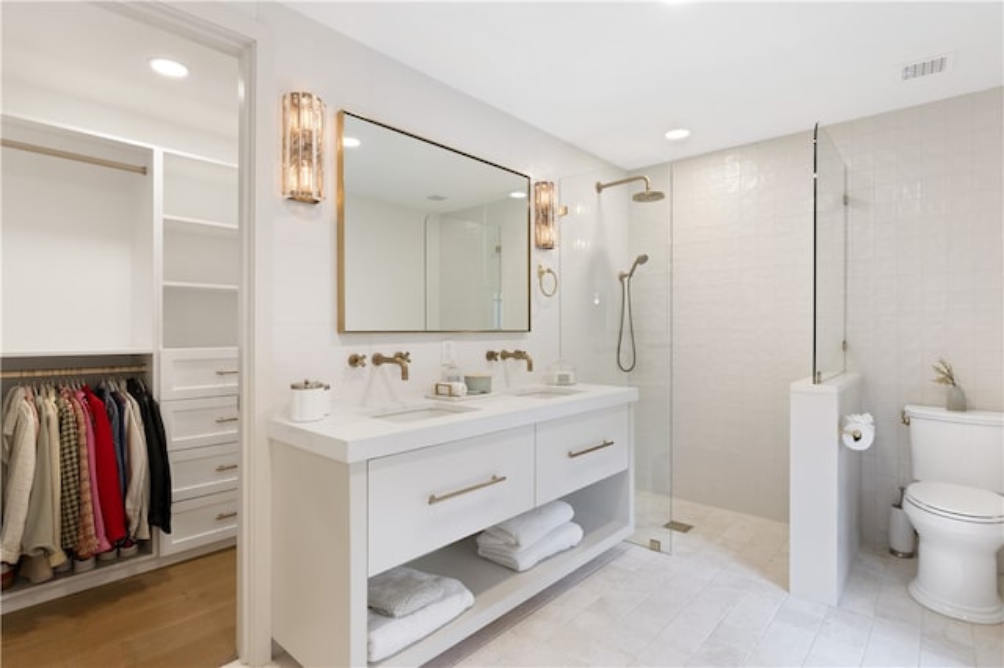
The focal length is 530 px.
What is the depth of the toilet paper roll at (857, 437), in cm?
232.0
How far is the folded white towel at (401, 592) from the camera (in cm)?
190.2
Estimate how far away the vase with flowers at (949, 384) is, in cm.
267.2
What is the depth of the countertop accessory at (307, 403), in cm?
180.6
